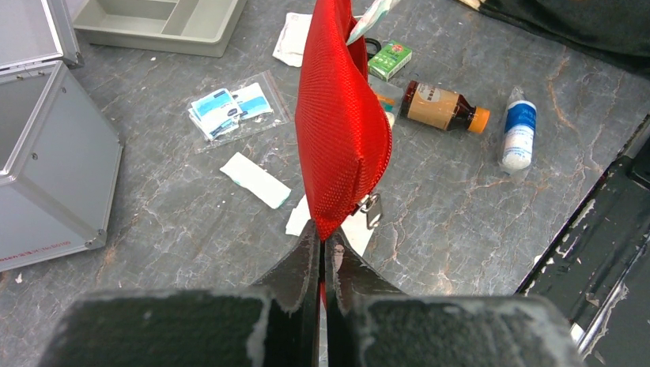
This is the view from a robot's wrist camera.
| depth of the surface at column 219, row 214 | 0.39 metres |
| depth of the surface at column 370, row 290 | 0.07 metres |
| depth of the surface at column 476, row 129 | 0.40 metres |
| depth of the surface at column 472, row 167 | 0.40 metres |
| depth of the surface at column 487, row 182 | 0.39 metres |
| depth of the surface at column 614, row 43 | 0.44 metres |
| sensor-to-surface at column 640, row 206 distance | 0.37 metres |
